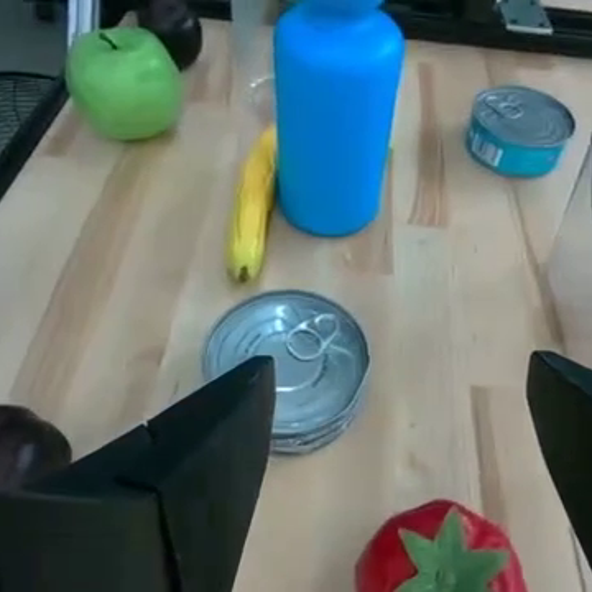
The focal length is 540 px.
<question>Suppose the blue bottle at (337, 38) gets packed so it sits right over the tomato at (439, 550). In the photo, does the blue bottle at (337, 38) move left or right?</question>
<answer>Right</answer>
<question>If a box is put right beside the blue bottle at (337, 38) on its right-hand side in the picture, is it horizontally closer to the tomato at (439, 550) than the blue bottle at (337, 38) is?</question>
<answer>Yes</answer>
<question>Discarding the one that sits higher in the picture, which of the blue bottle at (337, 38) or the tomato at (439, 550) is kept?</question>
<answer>The tomato</answer>
